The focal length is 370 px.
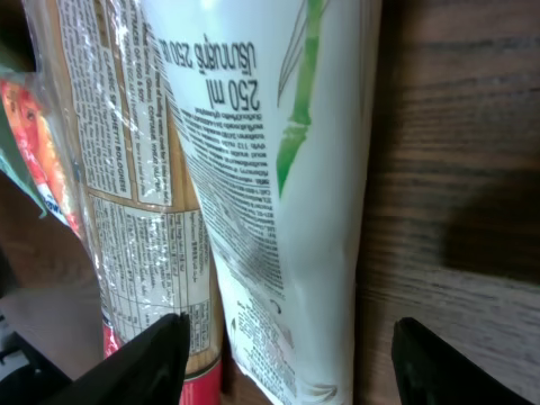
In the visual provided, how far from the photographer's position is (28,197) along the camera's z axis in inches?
12.44

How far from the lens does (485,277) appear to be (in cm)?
9.7

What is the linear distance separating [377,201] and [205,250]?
0.07 metres

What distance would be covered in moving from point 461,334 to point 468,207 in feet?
0.14

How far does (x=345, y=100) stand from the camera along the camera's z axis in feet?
0.23

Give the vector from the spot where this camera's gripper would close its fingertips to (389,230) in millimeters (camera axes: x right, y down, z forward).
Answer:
(31, -26, 15)

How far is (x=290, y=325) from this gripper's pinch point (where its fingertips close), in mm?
10

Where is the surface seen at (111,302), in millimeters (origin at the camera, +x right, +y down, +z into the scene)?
(-70, 44, 165)

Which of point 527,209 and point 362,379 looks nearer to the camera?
point 527,209

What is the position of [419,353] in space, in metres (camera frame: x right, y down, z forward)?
(0.032, 0.032, 0.075)

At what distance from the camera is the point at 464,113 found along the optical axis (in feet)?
0.28

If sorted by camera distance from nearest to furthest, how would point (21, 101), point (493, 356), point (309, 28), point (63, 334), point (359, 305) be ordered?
point (309, 28) < point (493, 356) < point (359, 305) < point (21, 101) < point (63, 334)

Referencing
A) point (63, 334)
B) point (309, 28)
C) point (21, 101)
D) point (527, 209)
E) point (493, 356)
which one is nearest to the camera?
point (309, 28)

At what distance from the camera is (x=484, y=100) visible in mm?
80

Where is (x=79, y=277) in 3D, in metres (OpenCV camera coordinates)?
(-0.161, 0.064, 0.319)

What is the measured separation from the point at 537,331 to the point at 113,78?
138 mm

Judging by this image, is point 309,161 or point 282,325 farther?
point 282,325

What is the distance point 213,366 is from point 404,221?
5.36 inches

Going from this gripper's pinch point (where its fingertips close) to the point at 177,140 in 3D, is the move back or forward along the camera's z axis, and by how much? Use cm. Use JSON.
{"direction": "forward", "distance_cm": 2.0}

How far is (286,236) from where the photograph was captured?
0.08 meters

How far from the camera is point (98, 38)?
10.2 cm

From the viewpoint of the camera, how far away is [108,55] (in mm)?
104

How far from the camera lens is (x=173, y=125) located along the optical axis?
4.42 inches

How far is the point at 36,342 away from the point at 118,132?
62.4 centimetres

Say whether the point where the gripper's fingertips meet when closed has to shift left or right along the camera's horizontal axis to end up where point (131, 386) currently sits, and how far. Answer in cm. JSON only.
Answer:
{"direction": "left", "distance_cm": 3.0}

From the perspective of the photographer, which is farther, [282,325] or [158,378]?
[282,325]

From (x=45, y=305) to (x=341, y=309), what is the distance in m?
0.46
